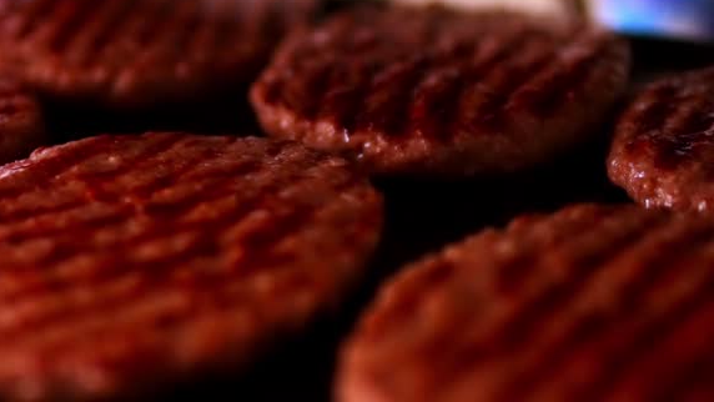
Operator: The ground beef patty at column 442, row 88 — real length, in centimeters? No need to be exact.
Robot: 10 cm
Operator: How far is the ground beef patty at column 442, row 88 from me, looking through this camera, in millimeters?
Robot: 380 mm
